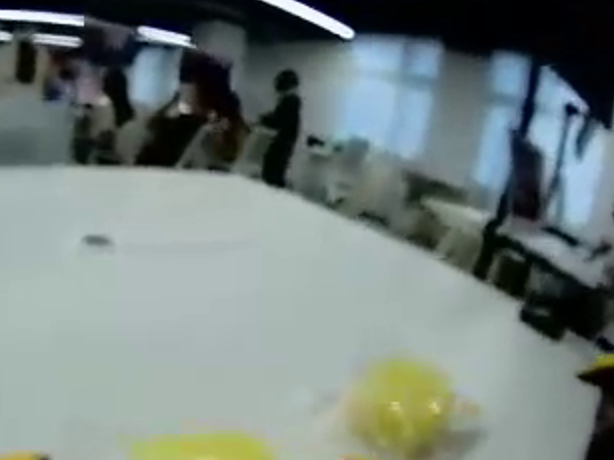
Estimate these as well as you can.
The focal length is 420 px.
- camera to pixel (273, 375) distance pls
A rough figure will do. Write numbers in words.
- Thirteen inches.
- Estimate the distance from the camera to pixel (351, 233). A rough figure will do. Write numbers in words.
- Thirty-seven inches.
- Can you tell how far pixel (267, 231) is from the camera? A rough figure will do. Write numbers in words.
- Thirty inches.
- Report the point-to-point distance between pixel (273, 375) and pixel (101, 307). A rough figure will do. Write numbers in words.
- Seven inches.
- Which is farther out, pixel (55, 389) or pixel (101, 307)?
- Pixel (101, 307).
- Estimate the distance from the camera to pixel (415, 133). A rough figure will do. Write numbers in words.
- One hundred eighty-three inches.
